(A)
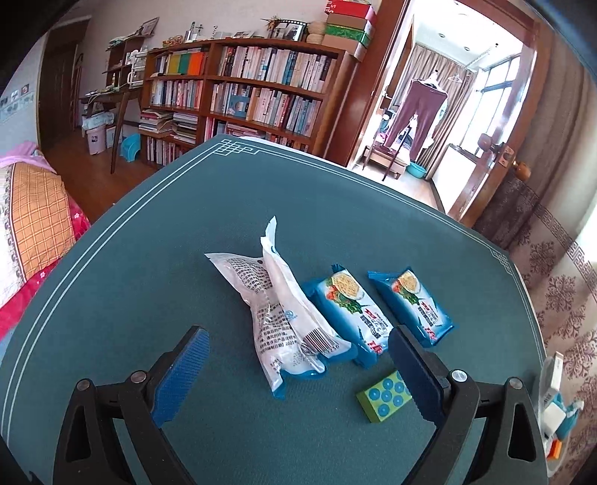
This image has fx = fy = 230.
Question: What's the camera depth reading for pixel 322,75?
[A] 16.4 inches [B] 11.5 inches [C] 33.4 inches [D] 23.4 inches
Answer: [C] 33.4 inches

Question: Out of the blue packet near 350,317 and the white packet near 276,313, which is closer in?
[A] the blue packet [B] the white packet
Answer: [B] the white packet

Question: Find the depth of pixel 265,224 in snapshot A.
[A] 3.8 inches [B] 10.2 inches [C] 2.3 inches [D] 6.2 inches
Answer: [B] 10.2 inches

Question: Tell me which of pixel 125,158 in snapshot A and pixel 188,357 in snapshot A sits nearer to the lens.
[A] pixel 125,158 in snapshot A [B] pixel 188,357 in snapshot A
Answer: [B] pixel 188,357 in snapshot A

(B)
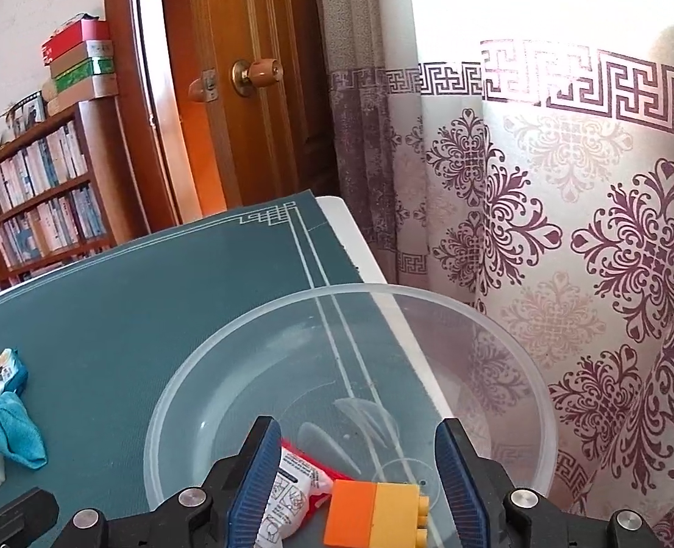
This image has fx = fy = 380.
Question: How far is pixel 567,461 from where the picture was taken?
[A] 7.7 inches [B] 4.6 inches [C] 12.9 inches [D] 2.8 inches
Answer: [C] 12.9 inches

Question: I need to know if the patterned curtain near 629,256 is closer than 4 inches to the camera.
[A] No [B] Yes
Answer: [A] No

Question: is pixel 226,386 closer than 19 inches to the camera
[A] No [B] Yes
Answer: [B] Yes

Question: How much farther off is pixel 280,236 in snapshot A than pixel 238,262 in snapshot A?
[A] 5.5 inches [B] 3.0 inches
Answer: [B] 3.0 inches

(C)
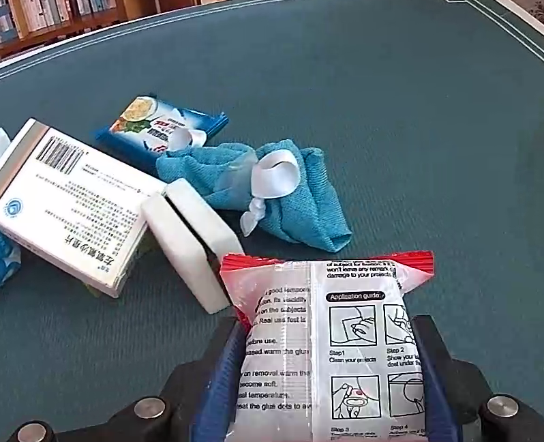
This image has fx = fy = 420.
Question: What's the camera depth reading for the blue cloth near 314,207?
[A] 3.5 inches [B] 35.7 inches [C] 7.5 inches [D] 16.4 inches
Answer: [C] 7.5 inches

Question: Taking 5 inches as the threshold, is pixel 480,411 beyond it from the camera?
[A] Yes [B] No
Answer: [B] No

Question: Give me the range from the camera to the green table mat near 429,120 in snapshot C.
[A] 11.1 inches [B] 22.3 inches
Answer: [A] 11.1 inches

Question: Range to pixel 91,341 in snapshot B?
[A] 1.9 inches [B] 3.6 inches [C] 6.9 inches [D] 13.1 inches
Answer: [D] 13.1 inches

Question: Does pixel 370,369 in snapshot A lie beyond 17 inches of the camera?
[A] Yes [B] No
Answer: [B] No

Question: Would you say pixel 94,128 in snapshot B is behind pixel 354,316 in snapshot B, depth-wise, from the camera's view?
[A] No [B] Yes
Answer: [B] Yes

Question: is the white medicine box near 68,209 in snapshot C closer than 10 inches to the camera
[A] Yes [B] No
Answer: [A] Yes

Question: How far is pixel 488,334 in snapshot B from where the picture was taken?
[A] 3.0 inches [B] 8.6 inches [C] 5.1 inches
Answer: [B] 8.6 inches

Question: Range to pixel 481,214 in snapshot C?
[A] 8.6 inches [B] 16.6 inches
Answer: [A] 8.6 inches

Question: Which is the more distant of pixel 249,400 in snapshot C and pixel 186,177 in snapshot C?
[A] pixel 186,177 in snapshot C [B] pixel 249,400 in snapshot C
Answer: [A] pixel 186,177 in snapshot C

